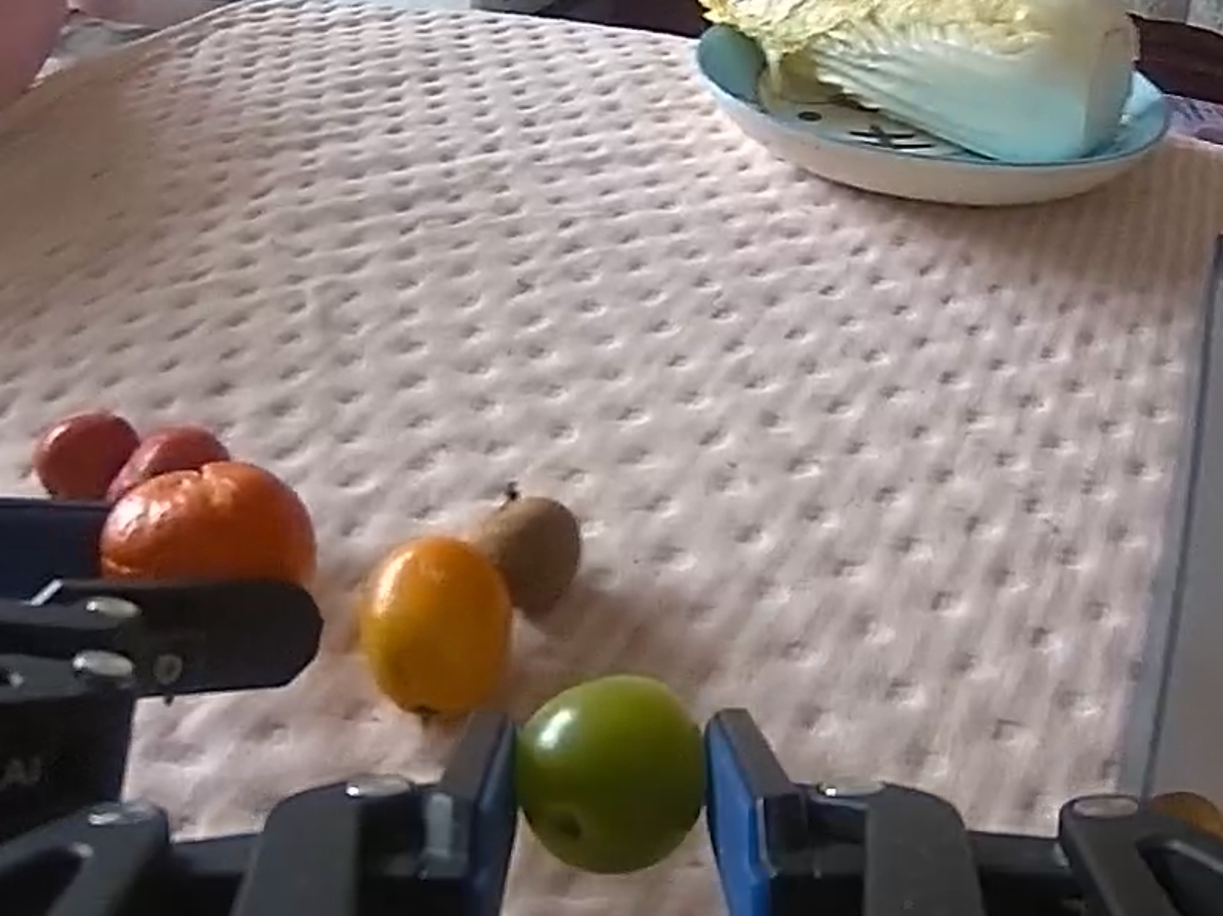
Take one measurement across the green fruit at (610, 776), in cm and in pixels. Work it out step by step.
Actual size ≈ 2.4 cm
Edge pixels: (610, 676), (610, 874)
Size in pixels = 874 − 676 = 198 px
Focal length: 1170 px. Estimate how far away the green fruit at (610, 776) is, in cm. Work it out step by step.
Distance from the camera = focal length × actual size / size in pixels = 1170 × 2.4 / 198 = 14.2 cm
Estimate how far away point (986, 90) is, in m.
0.415
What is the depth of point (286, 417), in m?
0.332
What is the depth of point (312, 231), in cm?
42.2
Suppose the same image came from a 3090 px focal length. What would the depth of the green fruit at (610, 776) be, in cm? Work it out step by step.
Distance from the camera = focal length × actual size / size in pixels = 3090 × 2.4 / 198 = 37.5 cm
